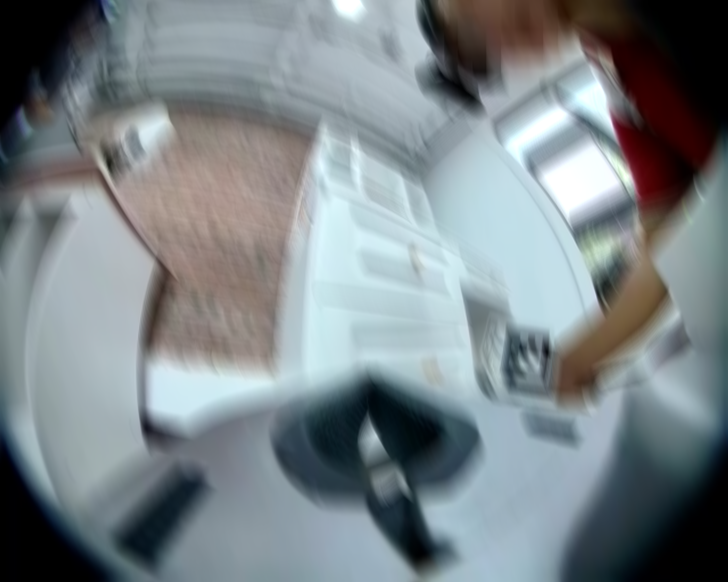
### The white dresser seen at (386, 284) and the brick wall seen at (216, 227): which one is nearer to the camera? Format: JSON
{"answer": "white dresser"}

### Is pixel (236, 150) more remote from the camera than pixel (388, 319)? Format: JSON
{"answer": true}

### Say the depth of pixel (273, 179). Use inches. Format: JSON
{"answer_in": 38}

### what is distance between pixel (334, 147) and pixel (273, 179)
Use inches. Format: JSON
{"answer_in": 18}

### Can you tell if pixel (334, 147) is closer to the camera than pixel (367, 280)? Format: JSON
{"answer": false}

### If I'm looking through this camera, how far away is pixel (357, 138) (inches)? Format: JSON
{"answer_in": 60}

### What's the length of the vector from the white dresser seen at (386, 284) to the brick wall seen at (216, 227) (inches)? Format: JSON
{"answer_in": 38}

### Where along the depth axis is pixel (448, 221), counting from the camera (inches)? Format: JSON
{"answer_in": 60}

